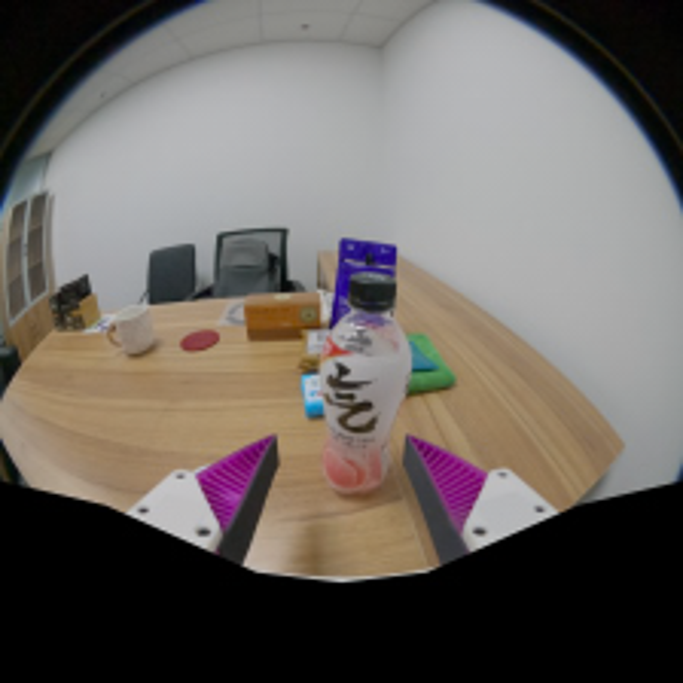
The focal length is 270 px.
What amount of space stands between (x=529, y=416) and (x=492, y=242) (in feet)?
1.978

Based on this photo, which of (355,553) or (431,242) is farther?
(431,242)

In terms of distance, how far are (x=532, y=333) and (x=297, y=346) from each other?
0.612m

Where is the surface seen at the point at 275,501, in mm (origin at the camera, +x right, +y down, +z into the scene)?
(-67, 163, 229)

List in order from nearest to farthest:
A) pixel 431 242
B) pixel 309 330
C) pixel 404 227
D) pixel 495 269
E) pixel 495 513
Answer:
pixel 495 513 → pixel 309 330 → pixel 495 269 → pixel 431 242 → pixel 404 227

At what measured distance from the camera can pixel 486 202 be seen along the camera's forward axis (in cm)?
69.5

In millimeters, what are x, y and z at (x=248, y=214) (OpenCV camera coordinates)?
(-632, -851, 1585)

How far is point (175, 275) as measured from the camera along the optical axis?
1416 millimetres

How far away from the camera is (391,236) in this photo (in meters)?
1.526

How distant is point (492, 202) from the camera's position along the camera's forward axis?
666mm

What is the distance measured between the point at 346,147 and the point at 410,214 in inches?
29.99

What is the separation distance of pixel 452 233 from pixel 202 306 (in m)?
0.924

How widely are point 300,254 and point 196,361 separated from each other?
4.839 ft

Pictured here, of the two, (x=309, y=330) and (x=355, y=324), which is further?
(x=309, y=330)

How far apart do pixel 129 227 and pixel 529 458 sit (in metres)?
2.427

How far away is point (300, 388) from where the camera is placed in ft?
1.297

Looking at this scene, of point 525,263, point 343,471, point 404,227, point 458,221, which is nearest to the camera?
point 343,471

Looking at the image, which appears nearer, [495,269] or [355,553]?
[355,553]

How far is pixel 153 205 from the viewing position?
1378mm

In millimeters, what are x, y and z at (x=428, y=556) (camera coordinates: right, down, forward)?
(80, 199, 172)

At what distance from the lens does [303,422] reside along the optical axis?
335 millimetres

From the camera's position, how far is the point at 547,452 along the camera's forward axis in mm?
263

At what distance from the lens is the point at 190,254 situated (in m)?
1.415
